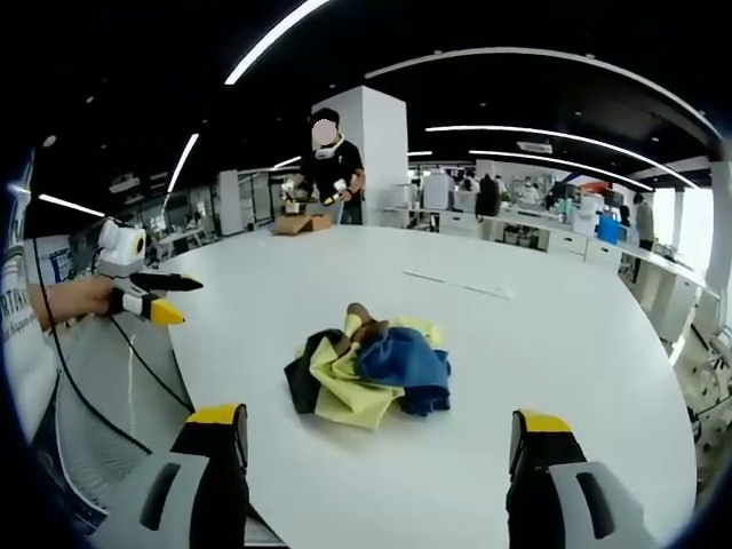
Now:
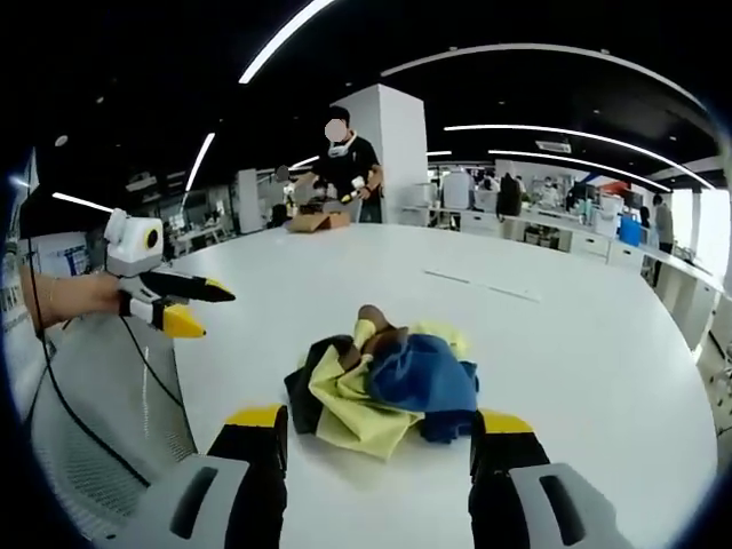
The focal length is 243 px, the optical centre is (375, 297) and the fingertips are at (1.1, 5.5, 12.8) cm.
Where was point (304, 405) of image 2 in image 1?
[305, 387]
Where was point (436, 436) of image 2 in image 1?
[414, 409]
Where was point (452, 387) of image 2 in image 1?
[426, 368]
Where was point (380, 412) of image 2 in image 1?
[367, 388]
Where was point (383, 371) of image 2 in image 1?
[369, 355]
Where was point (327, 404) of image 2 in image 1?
[325, 383]
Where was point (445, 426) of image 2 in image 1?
[421, 400]
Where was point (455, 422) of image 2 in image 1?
[430, 397]
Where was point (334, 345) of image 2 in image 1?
[327, 337]
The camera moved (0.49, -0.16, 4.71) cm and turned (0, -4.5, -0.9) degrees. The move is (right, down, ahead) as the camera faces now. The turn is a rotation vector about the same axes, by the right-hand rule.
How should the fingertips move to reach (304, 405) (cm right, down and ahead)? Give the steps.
Same point in image 1: (305, 387)
Lens distortion: too large to triangulate
Depth by eye ≈ 19.2 cm
Right of the camera ≈ -6.2 cm
Down from the camera ≈ 9.5 cm
From the fingertips = (right, down, depth) - fingertips = (-6.2, 9.5, 19.2) - (1.1, 5.5, 12.8) = (-7.3, 4.0, 6.4) cm
Between the fingers? no
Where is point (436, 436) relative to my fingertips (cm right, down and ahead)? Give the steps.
Same point in image 1: (414, 409)
Lens distortion: too large to triangulate
Depth by eye ≈ 18.1 cm
Right of the camera ≈ 5.3 cm
Down from the camera ≈ 12.0 cm
From the fingertips = (right, down, depth) - fingertips = (5.3, 12.0, 18.1) - (1.1, 5.5, 12.8) = (4.2, 6.5, 5.3) cm
Between the fingers? no
